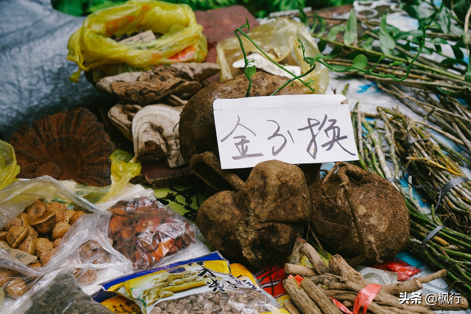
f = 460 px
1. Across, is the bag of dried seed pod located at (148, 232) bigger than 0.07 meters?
yes
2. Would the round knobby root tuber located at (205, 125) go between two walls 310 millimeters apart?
yes
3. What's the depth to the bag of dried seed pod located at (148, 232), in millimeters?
around 649 millimeters
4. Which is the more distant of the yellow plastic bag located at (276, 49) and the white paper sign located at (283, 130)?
the yellow plastic bag
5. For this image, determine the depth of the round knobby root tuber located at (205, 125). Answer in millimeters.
around 661 millimeters
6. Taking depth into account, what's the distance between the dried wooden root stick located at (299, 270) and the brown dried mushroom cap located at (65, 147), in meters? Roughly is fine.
around 0.42 meters
